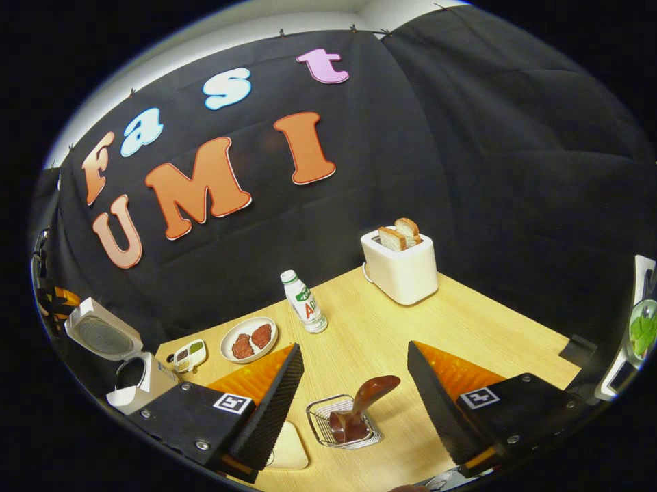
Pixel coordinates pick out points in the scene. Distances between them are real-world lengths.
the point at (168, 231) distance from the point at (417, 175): 102.2 cm
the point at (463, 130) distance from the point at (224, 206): 94.3 cm
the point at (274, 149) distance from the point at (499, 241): 92.0 cm
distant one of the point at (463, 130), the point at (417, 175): the point at (417, 175)
